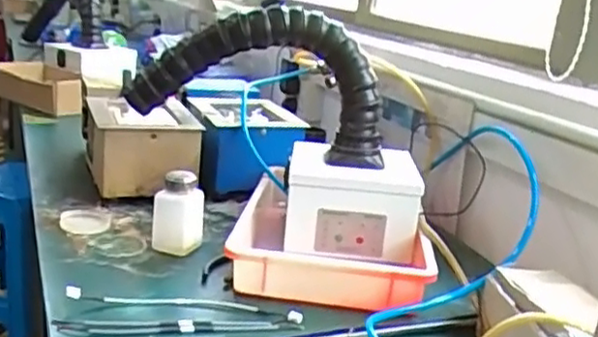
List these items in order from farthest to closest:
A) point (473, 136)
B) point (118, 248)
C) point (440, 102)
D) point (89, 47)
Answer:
point (89, 47), point (440, 102), point (473, 136), point (118, 248)

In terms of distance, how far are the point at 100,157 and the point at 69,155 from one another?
9.75 inches

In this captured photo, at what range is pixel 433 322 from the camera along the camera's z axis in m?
0.784

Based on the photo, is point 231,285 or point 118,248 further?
point 118,248

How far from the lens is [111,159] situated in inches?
42.24

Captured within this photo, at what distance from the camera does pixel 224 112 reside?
1.206m

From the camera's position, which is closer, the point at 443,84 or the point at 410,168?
the point at 410,168

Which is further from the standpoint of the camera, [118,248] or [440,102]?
[440,102]

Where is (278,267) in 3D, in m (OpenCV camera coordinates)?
(-0.024, 0.113, 0.779)

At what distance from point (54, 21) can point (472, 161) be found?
146.1 centimetres

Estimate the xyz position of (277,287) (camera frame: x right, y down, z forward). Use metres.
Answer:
(-0.025, 0.138, 0.792)

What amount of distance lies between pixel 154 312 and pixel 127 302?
0.105 feet

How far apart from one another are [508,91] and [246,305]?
47.2cm

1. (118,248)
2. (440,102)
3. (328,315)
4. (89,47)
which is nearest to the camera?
(328,315)

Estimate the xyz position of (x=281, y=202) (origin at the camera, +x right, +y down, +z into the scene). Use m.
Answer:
(-0.030, 0.057, 1.128)

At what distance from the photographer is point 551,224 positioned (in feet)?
2.726

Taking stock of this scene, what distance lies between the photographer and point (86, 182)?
113.9 cm

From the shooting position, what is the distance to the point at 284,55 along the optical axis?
1.472 m

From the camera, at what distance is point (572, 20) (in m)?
0.908

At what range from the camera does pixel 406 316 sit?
0.774 m

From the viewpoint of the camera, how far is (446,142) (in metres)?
1.072

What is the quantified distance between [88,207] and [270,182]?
278 mm

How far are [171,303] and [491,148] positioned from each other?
19.08 inches
